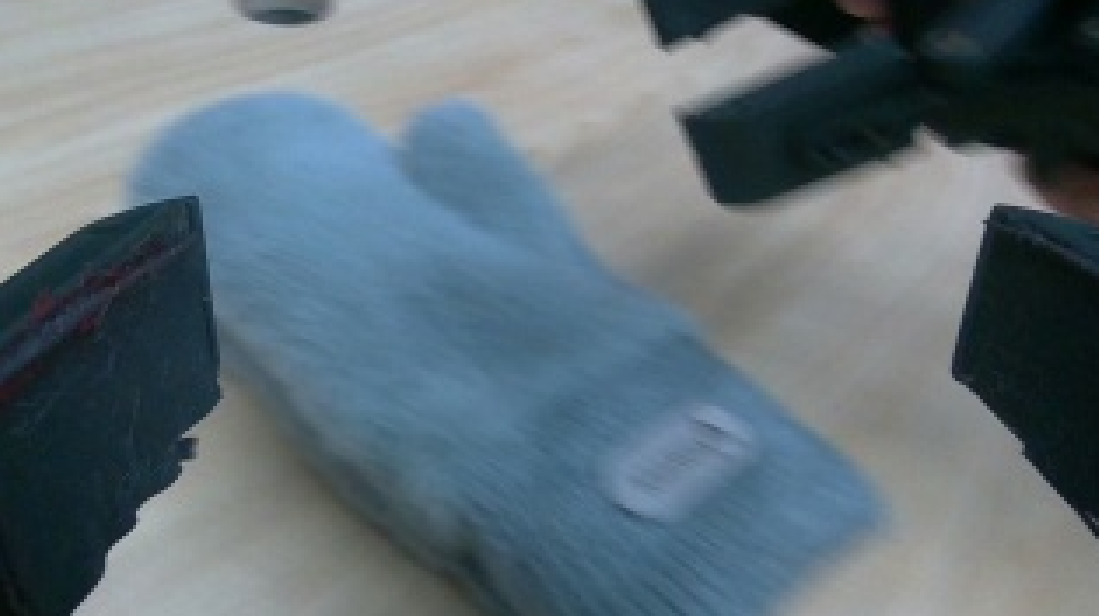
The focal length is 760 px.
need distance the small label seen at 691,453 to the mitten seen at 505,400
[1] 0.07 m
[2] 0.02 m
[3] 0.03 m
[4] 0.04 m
4
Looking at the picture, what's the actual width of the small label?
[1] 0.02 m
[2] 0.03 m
1
